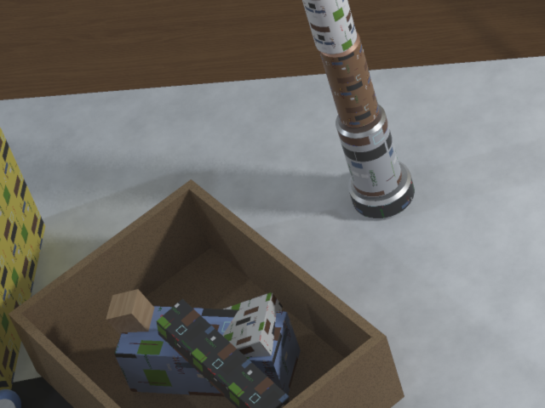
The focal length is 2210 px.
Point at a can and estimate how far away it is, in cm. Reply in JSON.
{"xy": [370, 156], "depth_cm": 284.7}
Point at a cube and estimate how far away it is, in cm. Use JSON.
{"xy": [130, 312], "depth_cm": 275.2}
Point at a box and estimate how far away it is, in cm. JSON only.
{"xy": [254, 325], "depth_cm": 271.8}
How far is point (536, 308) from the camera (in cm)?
276.4
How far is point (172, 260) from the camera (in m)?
2.923
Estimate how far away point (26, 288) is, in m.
2.962
